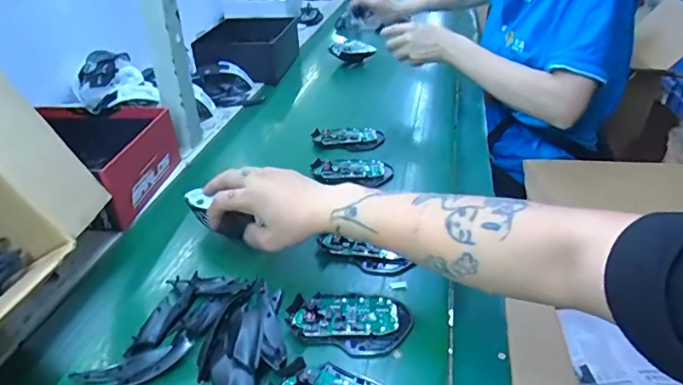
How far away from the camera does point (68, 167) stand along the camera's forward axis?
0.524m

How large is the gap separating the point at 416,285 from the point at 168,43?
47.8 cm

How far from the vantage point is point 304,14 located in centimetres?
146.0

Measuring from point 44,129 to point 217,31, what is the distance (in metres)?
0.593

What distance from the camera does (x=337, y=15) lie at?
1.321 metres

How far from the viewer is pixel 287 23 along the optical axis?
107.7cm

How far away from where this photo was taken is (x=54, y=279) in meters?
0.538

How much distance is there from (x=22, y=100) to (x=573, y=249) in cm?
54.1

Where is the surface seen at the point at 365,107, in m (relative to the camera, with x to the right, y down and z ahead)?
(0.054, -0.189, 1.080)

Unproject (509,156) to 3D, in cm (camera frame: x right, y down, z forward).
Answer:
(33.6, -7.2, 96.6)

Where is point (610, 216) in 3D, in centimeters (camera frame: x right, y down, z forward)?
(19.9, 1.8, 35.9)

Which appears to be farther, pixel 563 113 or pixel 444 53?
pixel 444 53

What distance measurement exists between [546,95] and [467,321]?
45.5 cm

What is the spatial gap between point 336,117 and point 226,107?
254 mm

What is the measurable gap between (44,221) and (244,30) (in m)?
0.790

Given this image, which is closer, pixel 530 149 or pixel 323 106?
pixel 530 149

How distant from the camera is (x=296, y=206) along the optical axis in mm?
478

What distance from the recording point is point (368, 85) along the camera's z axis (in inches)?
42.64

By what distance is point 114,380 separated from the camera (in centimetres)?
41.8

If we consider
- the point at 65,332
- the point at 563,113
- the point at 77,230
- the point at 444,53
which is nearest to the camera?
the point at 77,230

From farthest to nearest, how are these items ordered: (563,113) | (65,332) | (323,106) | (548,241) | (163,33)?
(323,106)
(563,113)
(163,33)
(65,332)
(548,241)

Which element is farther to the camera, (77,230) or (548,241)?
(77,230)

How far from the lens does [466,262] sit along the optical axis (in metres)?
0.405
